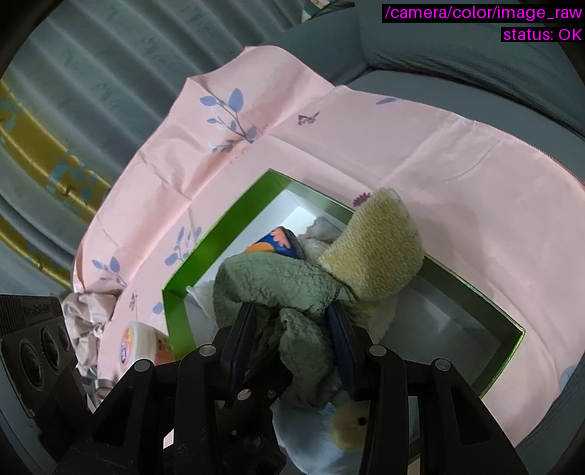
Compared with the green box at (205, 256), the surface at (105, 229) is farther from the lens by 24.8 centimetres.
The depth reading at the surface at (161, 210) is 53.9 centimetres.
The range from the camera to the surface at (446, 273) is 10.4 centimetres.
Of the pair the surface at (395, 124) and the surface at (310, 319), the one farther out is the surface at (395, 124).
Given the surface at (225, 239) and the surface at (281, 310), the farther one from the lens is the surface at (225, 239).
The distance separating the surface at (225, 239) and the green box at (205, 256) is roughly 3.1 centimetres.
